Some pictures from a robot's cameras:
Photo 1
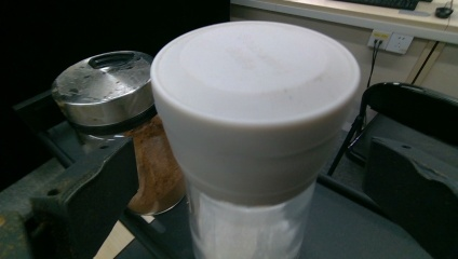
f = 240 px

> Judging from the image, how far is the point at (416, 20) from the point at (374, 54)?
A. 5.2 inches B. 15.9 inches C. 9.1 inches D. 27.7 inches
C. 9.1 inches
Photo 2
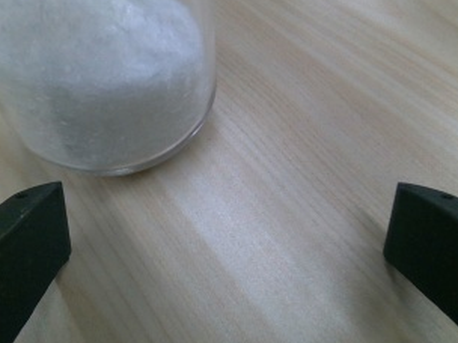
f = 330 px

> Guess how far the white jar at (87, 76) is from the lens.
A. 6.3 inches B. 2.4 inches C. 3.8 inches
C. 3.8 inches
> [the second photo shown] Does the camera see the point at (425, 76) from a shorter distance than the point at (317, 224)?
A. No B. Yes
A. No
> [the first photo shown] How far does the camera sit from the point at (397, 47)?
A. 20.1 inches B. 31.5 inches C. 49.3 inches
C. 49.3 inches
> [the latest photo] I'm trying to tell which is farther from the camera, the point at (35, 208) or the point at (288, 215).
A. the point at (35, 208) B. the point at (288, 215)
B. the point at (288, 215)
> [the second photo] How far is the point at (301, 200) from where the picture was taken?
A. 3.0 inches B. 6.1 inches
B. 6.1 inches
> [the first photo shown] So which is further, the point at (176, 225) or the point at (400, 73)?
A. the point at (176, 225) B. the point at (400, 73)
B. the point at (400, 73)
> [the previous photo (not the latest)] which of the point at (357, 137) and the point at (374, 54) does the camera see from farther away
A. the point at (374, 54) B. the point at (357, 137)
A. the point at (374, 54)
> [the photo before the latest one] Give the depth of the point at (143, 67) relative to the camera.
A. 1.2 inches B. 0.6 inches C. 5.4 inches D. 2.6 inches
C. 5.4 inches
